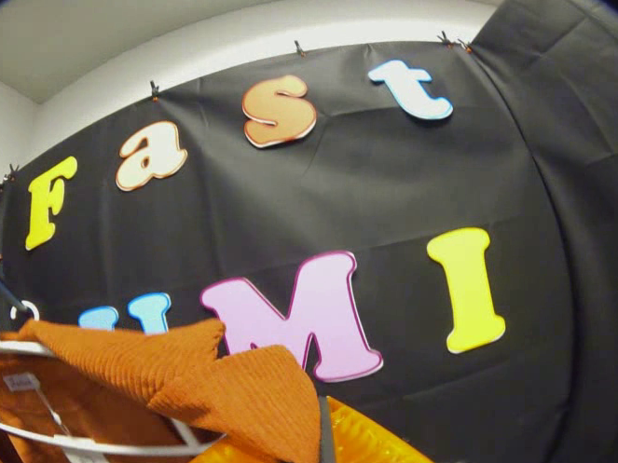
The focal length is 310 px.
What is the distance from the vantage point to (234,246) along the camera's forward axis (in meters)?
0.640

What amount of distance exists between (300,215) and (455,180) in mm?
378

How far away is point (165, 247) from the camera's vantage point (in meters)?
0.656

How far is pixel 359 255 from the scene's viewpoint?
0.603m

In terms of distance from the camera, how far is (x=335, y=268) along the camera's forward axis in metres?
0.600

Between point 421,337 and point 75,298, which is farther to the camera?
point 75,298

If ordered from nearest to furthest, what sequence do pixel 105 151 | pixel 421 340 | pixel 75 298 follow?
pixel 421 340
pixel 75 298
pixel 105 151

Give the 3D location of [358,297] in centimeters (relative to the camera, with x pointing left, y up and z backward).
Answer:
(-10.0, -14.9, -57.7)

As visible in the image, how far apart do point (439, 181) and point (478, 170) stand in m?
0.125

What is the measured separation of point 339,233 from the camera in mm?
622

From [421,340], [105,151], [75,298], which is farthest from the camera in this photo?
[105,151]

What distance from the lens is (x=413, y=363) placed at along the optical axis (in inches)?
20.77

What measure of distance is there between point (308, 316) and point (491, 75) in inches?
41.43

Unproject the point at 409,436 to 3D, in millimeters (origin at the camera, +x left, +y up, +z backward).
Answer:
(-230, -505, -480)

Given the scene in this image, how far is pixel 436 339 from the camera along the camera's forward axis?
537mm

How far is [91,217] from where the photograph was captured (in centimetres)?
67.4

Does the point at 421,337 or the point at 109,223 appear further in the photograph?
the point at 109,223

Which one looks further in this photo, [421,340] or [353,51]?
[353,51]

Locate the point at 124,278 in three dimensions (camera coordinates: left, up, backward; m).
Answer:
(0.466, -0.122, -0.638)

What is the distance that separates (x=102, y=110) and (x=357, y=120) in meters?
1.281

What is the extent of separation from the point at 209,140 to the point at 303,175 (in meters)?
0.286

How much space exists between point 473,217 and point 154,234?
0.758 metres

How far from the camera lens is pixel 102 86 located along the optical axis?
115.5cm
